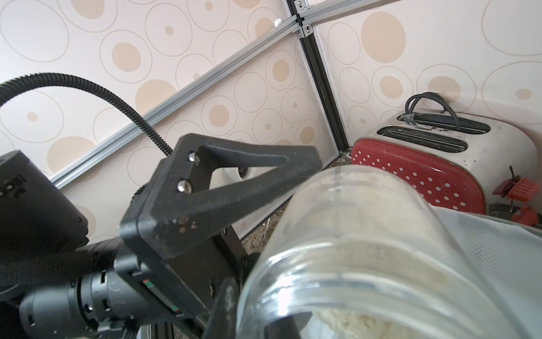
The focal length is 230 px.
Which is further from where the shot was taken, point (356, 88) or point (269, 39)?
point (356, 88)

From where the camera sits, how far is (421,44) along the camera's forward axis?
1.512 feet

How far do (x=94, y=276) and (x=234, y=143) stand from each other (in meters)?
0.112

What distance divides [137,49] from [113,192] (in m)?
0.330

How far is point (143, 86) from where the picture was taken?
1.700 feet

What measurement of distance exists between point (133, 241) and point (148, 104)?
0.534 meters

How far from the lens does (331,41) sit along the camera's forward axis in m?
0.631

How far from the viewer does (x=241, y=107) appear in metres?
0.655

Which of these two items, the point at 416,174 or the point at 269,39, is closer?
the point at 416,174

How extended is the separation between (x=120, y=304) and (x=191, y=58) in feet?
1.794

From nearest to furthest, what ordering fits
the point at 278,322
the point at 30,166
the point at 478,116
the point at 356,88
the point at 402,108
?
the point at 278,322
the point at 30,166
the point at 478,116
the point at 402,108
the point at 356,88

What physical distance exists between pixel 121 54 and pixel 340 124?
66.8 centimetres

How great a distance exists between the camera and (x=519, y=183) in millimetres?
381

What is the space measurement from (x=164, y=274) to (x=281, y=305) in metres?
0.061

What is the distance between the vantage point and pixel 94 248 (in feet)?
0.486

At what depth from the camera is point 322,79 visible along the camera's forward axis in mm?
728

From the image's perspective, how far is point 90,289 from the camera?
0.430ft

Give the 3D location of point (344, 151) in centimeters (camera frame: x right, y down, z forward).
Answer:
(25.7, -6.2, 85.5)

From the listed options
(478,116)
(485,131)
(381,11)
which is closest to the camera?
(485,131)

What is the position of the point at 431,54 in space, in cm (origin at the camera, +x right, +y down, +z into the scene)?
(30.3, -20.6, 46.0)

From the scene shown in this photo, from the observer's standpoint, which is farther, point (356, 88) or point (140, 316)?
point (356, 88)

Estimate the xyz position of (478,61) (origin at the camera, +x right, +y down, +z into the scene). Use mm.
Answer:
(345, -169, 411)

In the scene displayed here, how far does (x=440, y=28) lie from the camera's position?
0.421 meters
